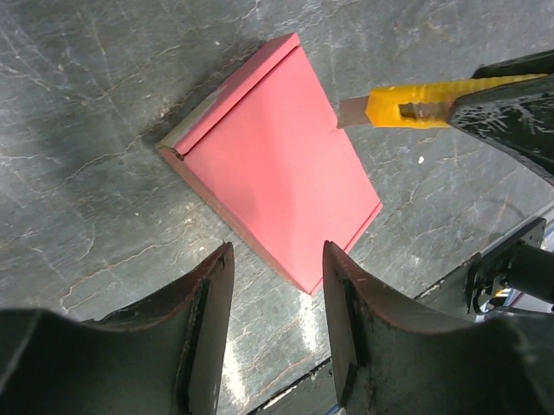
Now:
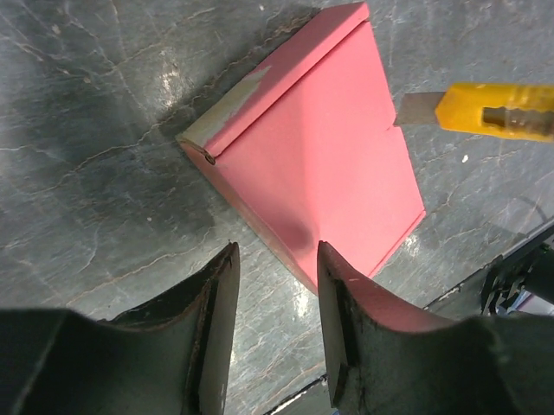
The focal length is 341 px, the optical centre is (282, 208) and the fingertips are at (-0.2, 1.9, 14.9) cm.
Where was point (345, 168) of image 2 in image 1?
[296, 164]
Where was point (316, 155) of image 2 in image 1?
[269, 153]
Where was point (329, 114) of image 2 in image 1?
[276, 120]
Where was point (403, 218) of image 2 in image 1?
[360, 209]
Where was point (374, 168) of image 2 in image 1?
[324, 164]
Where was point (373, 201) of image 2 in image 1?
[327, 193]
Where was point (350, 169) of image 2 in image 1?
[301, 165]
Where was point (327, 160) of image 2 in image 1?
[279, 157]
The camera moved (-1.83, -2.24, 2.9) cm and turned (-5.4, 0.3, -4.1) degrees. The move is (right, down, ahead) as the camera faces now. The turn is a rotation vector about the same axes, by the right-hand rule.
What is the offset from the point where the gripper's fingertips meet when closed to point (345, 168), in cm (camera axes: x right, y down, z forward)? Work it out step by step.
In image 1: (296, 164)
Lens distortion: small
Without the rotation = (296, 164) rotated by (5.4, -0.3, 4.1) degrees = (299, 132)
Disparity in x = 299 - 345 = -46 px
Pixels from centre = 299 - 282 = 17 px
Depth = (focal length · move right - pixels from centre · move ahead) / disparity = (341 · (-1.83) - 17 · 2.9) / (-46) = (-624.03 - 49.3) / (-46) = -673.33 / (-46) = 14.6 cm
Right of the camera = (x - centre x) · depth / focal length = (345 - 282) · 14.6 / 341 = 2.7 cm
Down from the camera = (y - centre y) · depth / focal length = (168 - 208) · 14.6 / 341 = -1.7 cm
From the fingertips = (right, down, depth) - fingertips = (2.7, -1.7, 14.6) - (-0.2, 1.9, 14.9) = (2.9, -3.6, -0.3) cm
Is that point where the fingertips would close? no
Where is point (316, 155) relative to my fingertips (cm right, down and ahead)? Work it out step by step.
In image 1: (269, 153)
Lens distortion: small
Without the rotation = (269, 153) rotated by (5.4, -0.3, 4.1) degrees = (272, 119)
Disparity in x = 272 - 316 = -44 px
Pixels from centre = 272 - 282 = -10 px
Depth = (focal length · move right - pixels from centre · move ahead) / disparity = (341 · (-1.83) - (-10) · 2.9) / (-44) = (-624.03 - (-29)) / (-44) = -595.03 / (-44) = 13.5 cm
Right of the camera = (x - centre x) · depth / focal length = (316 - 282) · 13.5 / 341 = 1.3 cm
Down from the camera = (y - centre y) · depth / focal length = (155 - 208) · 13.5 / 341 = -2.1 cm
From the fingertips = (right, down, depth) - fingertips = (1.3, -2.1, 13.5) - (-0.2, 1.9, 14.9) = (1.5, -4.0, -1.4) cm
Is that point where the fingertips would close? no
